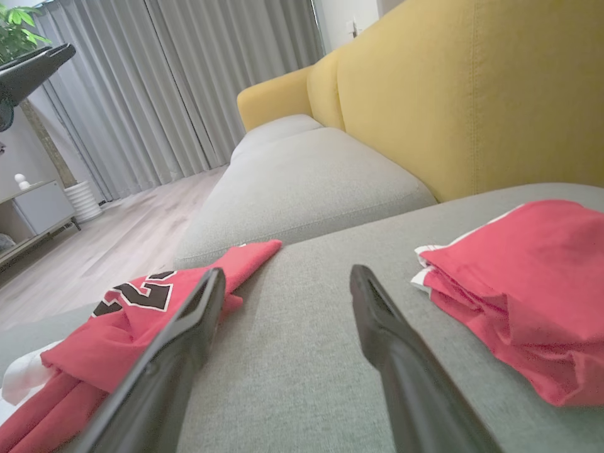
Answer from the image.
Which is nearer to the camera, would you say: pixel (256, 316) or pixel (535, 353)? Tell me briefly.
Pixel (535, 353), I think.
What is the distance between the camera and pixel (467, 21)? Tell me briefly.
Pixel (467, 21) sits about 47.2 cm away.
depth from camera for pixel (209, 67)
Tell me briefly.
Its depth is about 328.2 cm.
